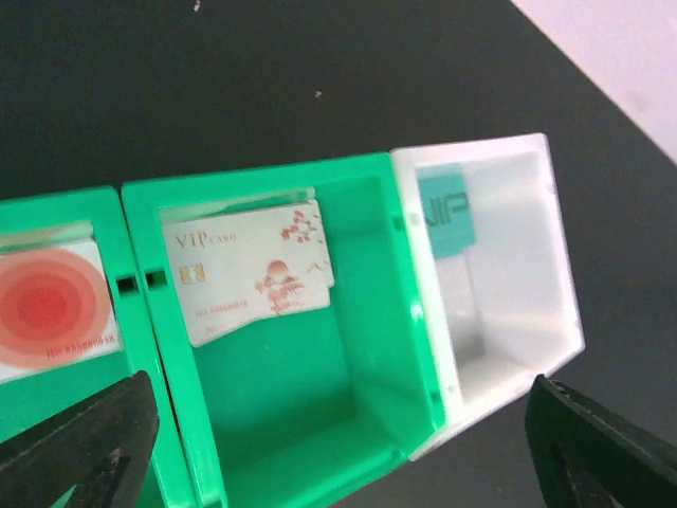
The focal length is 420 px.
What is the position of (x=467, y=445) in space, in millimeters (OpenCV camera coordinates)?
(99, 146, 321)

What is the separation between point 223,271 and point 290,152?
0.290 feet

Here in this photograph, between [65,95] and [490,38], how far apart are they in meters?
0.33

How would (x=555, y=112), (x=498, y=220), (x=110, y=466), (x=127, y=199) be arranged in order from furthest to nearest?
(x=555, y=112) → (x=498, y=220) → (x=127, y=199) → (x=110, y=466)

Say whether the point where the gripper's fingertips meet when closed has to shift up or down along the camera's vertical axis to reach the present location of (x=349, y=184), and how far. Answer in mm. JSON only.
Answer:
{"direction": "up", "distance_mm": 69}

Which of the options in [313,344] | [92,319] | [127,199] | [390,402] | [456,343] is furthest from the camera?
[456,343]

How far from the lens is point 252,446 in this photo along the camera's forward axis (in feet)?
0.78

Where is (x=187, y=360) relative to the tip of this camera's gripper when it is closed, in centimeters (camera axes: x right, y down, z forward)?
(-5.7, 0.5, 5.7)

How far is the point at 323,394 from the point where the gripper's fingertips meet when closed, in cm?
17.3

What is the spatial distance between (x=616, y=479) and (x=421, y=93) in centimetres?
29.7

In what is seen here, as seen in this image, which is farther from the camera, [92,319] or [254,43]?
[254,43]

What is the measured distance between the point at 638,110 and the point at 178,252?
50.9cm

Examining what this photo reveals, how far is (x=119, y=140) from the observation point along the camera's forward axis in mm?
217

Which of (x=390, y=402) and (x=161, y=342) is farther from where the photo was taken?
(x=390, y=402)

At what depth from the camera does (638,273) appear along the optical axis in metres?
0.45

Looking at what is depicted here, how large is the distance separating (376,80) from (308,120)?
2.55 inches

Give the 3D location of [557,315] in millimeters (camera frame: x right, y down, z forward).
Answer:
(142, 38, 269)

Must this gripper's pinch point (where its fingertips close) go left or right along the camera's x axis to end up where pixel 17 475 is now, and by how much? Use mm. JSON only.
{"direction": "left", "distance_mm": 45}

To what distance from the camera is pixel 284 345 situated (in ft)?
0.82

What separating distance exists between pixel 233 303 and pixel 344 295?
0.219 feet

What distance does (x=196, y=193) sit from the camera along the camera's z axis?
15.7cm

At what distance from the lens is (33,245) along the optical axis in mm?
176

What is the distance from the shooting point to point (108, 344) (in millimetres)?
198

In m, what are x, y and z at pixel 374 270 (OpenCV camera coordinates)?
(0.019, 0.007, 0.220)

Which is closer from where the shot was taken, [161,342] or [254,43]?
[161,342]

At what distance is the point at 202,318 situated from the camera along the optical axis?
21.8 cm

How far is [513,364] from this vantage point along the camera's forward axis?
30.3cm
